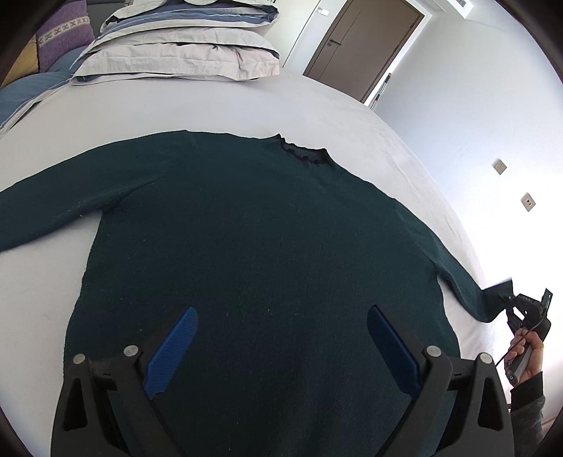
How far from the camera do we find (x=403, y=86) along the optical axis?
69.15 inches

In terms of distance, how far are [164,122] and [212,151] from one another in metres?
0.135

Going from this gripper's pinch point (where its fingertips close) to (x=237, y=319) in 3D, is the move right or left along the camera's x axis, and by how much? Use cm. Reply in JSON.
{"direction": "left", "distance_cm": 3.5}

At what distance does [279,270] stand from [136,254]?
13.4cm

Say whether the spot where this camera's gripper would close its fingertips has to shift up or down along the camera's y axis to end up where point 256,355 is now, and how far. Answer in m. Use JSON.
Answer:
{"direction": "down", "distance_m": 0.052}

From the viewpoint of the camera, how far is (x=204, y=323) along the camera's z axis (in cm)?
15.3

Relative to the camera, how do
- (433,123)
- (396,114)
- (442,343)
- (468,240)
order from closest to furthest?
(442,343) → (468,240) → (433,123) → (396,114)

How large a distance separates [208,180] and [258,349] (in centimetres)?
18.9

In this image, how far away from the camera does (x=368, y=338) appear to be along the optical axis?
19.6 cm

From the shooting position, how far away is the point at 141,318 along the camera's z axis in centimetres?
13.2

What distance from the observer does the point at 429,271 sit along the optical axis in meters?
0.309

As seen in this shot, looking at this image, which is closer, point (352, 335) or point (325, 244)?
point (352, 335)

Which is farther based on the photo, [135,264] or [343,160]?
[343,160]

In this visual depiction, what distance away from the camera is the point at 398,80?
5.993 feet

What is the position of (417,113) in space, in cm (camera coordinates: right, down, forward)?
(137.8, -132.6, 159.3)

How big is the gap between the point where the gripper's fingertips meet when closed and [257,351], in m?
0.059

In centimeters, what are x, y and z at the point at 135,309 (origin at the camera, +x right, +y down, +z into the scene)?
(-11.2, 5.0, 13.4)

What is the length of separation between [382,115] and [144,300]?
2.907 m

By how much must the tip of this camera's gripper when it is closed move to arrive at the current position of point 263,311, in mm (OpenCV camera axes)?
(-15, 23, 47)

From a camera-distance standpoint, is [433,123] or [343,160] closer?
[343,160]

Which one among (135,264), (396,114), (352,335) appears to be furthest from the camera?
(396,114)

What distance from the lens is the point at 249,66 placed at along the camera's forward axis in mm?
475

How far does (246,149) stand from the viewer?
306mm

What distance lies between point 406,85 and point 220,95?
2531mm

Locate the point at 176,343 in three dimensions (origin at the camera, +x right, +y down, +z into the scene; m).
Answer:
(-0.048, 0.045, 0.083)

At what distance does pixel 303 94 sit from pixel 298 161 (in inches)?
21.85

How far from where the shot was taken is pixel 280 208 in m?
0.254
